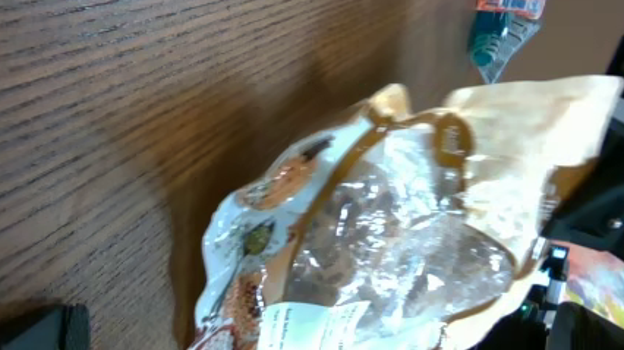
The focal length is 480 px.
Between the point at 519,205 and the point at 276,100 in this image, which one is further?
the point at 519,205

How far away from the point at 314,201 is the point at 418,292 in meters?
0.06

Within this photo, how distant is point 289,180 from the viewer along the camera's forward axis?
139 millimetres

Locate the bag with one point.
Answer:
[407,240]

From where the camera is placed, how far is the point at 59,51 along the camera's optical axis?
0.08 meters

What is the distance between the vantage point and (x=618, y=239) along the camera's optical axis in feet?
0.90

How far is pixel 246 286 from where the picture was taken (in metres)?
0.14

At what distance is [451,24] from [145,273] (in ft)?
1.29

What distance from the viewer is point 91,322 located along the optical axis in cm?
10.6

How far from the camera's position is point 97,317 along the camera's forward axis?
0.11 metres

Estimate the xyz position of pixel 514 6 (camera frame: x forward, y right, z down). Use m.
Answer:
(0.525, 0.228, -0.189)

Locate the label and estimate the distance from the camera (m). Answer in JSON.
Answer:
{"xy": [293, 344], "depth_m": 0.156}

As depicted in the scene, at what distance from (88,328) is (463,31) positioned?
498mm

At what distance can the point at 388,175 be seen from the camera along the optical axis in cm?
15.9

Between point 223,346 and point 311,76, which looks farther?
point 311,76

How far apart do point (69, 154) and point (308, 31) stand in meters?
0.10

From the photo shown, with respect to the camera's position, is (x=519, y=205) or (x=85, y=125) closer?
(x=85, y=125)

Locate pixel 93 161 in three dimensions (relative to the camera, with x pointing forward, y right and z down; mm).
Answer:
(95, -44, -3)

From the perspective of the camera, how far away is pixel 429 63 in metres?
0.39
